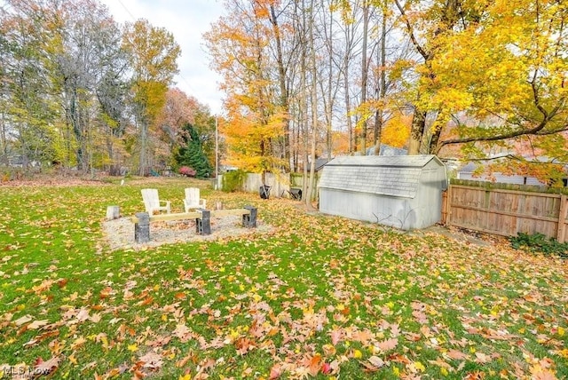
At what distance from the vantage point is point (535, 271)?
16.6 feet

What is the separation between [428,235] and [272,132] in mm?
8436

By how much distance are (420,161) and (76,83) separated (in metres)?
20.4

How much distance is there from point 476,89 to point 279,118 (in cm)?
777

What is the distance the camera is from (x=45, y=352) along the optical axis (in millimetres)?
2326

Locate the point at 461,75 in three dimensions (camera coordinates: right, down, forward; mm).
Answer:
(4603, -2965, 6750)

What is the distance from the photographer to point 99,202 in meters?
9.83

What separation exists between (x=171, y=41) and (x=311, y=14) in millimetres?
20649

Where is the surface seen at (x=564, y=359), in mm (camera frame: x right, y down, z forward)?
(2671, 1613, 2477)

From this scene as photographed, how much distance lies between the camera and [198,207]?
26.6 ft

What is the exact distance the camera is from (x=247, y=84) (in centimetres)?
1320

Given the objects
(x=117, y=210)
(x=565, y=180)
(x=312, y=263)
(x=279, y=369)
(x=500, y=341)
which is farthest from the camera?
(x=565, y=180)

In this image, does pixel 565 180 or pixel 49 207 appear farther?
pixel 565 180

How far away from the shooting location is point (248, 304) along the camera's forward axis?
130 inches

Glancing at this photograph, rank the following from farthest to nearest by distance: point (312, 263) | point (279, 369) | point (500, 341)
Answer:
point (312, 263) > point (500, 341) > point (279, 369)

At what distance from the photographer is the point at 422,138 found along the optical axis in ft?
31.6

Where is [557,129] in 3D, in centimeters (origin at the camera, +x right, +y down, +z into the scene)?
(722, -160, 685)

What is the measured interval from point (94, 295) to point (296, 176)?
1161cm

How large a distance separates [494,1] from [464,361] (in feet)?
27.5

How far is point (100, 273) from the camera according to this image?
397cm

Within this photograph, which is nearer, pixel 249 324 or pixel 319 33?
pixel 249 324

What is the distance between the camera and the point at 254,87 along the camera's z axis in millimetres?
12852

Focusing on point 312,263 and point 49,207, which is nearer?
point 312,263
